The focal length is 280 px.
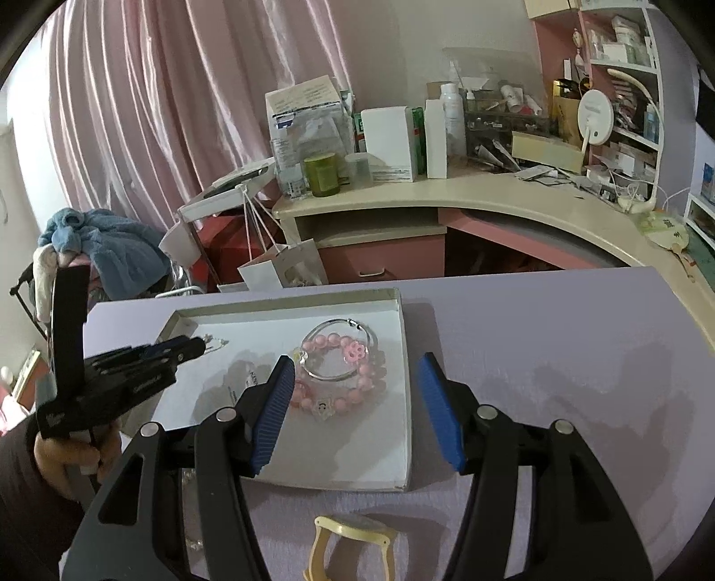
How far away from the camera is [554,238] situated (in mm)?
446

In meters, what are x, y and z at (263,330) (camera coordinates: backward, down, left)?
(-0.295, 0.045, 0.105)

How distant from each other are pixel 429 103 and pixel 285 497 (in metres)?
0.703

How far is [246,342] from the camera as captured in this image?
0.287 m

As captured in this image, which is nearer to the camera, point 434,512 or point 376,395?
point 434,512

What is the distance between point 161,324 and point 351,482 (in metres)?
0.361

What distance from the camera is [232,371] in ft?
0.846

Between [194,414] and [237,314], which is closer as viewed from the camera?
[194,414]

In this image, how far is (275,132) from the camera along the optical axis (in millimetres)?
625

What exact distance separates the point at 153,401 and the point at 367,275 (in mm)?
571

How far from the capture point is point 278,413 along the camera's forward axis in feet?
0.296

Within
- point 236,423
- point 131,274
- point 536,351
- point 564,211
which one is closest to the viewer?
point 236,423

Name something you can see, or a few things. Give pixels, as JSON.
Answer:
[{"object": "pink bead bracelet", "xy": [340, 380]}]

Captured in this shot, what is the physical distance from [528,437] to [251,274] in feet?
2.068

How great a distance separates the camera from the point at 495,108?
623 mm

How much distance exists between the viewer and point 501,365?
21.0 cm

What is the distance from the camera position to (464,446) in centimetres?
6.6

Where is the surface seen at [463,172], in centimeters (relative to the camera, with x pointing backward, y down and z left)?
(-63.4, -30.9, -27.8)
